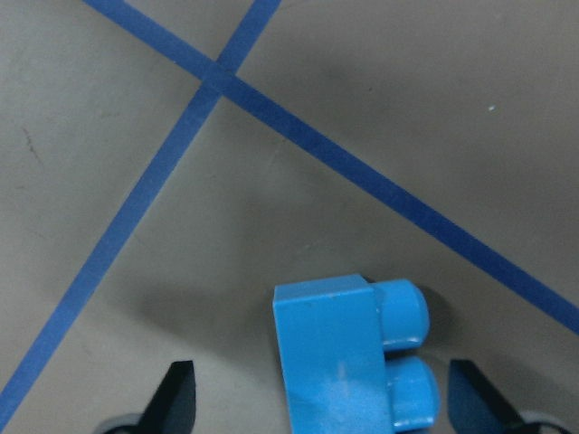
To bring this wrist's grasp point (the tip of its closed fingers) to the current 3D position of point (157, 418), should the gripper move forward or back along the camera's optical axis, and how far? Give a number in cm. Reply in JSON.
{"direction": "back", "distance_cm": 4.9}

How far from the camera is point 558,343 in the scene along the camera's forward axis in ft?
0.60

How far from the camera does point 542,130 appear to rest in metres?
0.18

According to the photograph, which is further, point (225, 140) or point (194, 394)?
point (225, 140)

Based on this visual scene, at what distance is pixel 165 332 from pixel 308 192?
87mm

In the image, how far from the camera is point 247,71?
17.9 centimetres

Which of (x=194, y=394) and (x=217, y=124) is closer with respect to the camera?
(x=194, y=394)

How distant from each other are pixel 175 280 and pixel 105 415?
68mm

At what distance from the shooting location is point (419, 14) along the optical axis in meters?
0.18

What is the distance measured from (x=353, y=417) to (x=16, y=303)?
14.9 cm

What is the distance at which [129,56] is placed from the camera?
7.02 inches

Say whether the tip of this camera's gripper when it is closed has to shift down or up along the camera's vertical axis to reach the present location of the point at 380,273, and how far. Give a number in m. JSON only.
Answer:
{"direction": "up", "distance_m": 0.034}

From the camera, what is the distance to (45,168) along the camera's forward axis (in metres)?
0.18

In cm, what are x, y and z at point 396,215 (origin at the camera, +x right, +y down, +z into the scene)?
(4.5, -0.1, 18.1)

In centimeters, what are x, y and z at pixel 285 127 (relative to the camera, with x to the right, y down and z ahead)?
(-0.3, -3.9, 17.9)

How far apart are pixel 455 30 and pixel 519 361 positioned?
5.75 inches

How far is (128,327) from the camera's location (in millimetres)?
183

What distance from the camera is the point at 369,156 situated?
180 millimetres

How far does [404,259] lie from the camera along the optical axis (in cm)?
18.2

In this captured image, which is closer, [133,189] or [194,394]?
[194,394]

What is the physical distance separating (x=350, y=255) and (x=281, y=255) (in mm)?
30

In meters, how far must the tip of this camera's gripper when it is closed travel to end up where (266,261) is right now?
0.05

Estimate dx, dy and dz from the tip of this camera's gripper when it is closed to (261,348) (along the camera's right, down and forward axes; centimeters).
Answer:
(-2.6, -0.1, 2.3)

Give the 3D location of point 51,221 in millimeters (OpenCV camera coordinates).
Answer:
(-104, 1, 181)

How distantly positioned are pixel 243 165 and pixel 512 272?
0.12 metres
